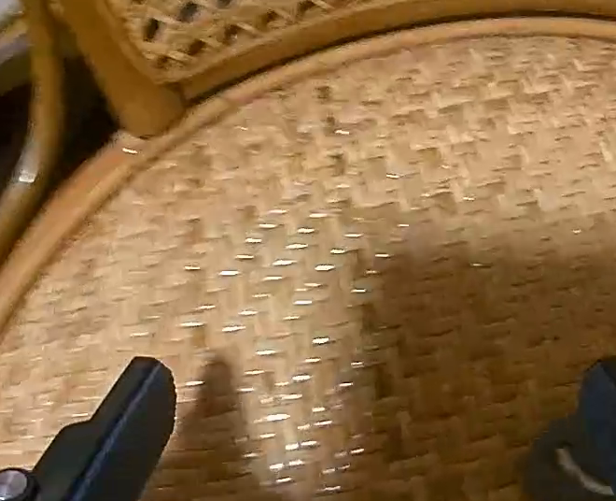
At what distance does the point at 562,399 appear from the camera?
13.9 centimetres

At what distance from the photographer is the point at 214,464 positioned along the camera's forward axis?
142 mm

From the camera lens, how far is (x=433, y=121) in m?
0.185

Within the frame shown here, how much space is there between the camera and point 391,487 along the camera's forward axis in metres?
0.134

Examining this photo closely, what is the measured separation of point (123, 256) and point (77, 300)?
0.021 meters

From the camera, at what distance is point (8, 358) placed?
16.6 centimetres

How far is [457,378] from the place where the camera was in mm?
145

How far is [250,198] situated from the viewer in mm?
179

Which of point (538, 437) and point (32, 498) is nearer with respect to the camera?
point (32, 498)

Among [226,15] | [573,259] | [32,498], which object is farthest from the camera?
[226,15]

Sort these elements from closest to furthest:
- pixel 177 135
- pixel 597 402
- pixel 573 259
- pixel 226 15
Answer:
pixel 597 402 < pixel 573 259 < pixel 226 15 < pixel 177 135

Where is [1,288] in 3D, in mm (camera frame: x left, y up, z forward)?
(105, -14, 176)

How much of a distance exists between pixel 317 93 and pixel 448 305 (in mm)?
92

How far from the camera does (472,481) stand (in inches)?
5.21

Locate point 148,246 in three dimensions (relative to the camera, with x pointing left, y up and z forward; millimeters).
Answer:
(50, 1, 176)

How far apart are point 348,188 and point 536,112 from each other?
0.072m

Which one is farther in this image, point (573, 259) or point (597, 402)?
point (573, 259)

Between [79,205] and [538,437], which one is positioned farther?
[79,205]

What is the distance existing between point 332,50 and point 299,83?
0.063ft

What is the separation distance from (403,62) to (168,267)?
0.113 metres

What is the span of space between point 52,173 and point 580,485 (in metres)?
0.191

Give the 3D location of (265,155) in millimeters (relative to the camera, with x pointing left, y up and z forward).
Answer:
(14, 31, 186)

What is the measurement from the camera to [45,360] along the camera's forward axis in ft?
0.533
